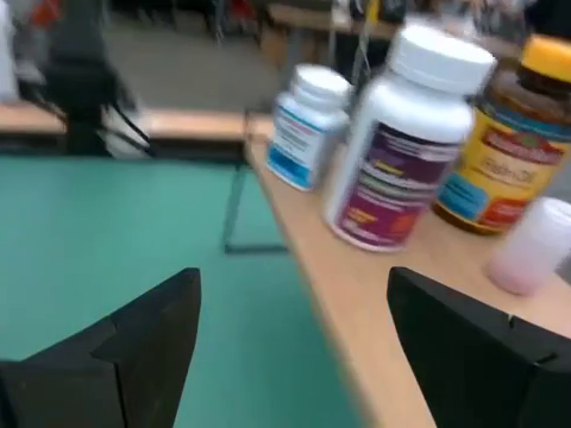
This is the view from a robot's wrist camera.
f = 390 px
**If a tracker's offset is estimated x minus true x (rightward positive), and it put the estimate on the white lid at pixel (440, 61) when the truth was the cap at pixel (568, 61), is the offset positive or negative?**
negative

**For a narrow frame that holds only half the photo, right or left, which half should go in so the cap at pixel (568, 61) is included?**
right

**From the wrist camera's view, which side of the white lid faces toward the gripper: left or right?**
left

